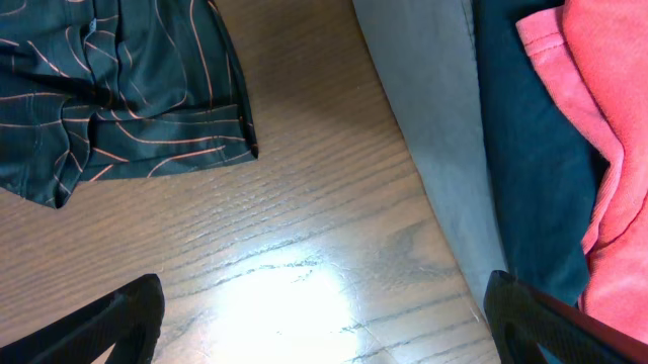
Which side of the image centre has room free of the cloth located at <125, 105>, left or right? Right
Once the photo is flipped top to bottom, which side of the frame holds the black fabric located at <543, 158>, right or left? Right
